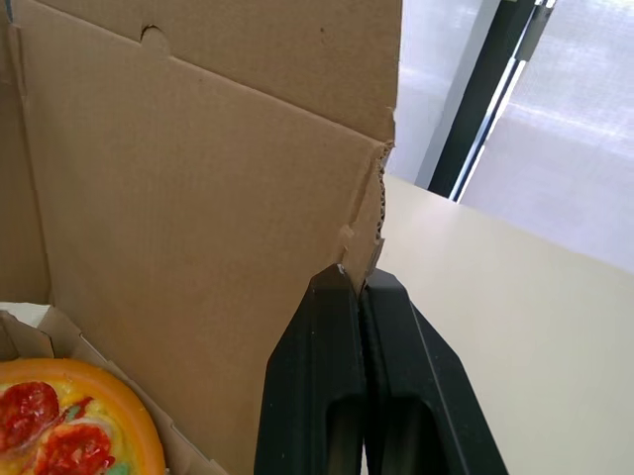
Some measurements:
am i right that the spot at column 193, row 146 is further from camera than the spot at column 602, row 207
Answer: No.
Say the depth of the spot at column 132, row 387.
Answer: Roughly 22.8 centimetres.
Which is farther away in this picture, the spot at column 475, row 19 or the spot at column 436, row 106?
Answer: It would be the spot at column 436, row 106.
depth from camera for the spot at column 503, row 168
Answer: I'd estimate 72.1 centimetres.
